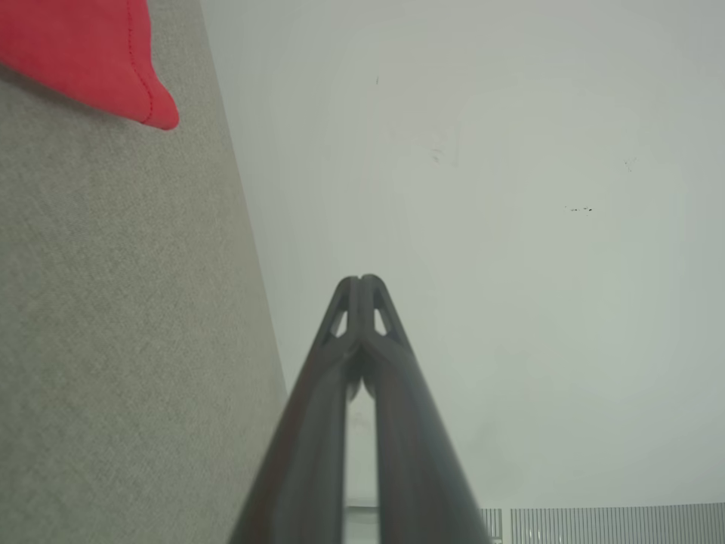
Input: Tell me how far into the scene the garment at column 84, row 52 sits, measured from the camera.
(A) 0.300 meters (B) 0.207 meters (C) 0.434 meters (D) 0.143 meters
Output: D
Input: How far away does point column 7, row 131 sit from the point where this was shot?
(A) 1.089 meters (B) 0.272 meters (C) 0.544 meters (D) 0.136 meters
Output: D
Input: Straight-line distance, the garment at column 84, row 52 to point column 528, row 460?
(A) 0.553 meters (B) 1.106 meters
Output: B
Input: How far is it from point column 529, row 348 over to point column 439, row 190?
(A) 0.132 meters (B) 0.240 meters (C) 0.436 meters
Output: C
Input: Please verify whether the lens is less than 0.3 meters from point column 145, row 34.
(A) No (B) Yes
Output: B
Input: Would you say point column 392, row 246 lies more than 0.3 meters from where the camera is?
(A) Yes (B) No
Output: A
Input: Depth-wise, which is further back, point column 501, row 81 or point column 528, row 460?
(A) point column 528, row 460 (B) point column 501, row 81
Output: A
Input: Which is more close to camera, point column 439, row 190 or point column 529, row 348?
(A) point column 439, row 190 (B) point column 529, row 348
Output: A
